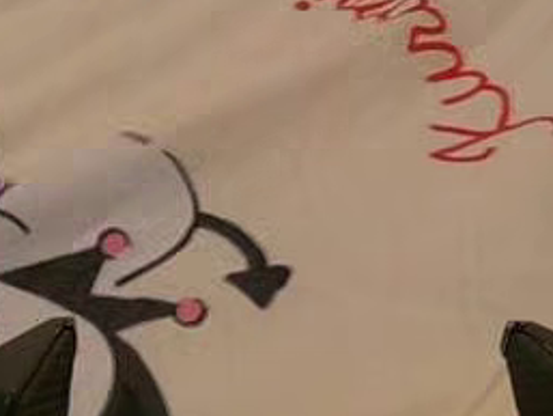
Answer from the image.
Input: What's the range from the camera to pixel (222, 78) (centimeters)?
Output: about 34.2 cm
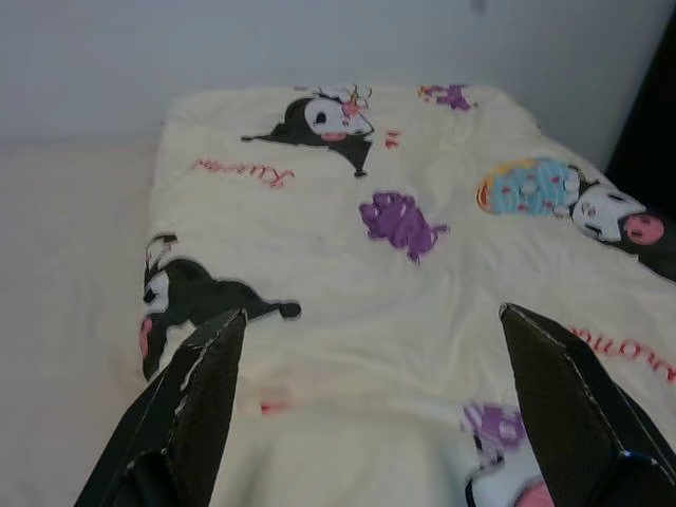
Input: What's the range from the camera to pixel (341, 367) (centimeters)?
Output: about 32.9 cm
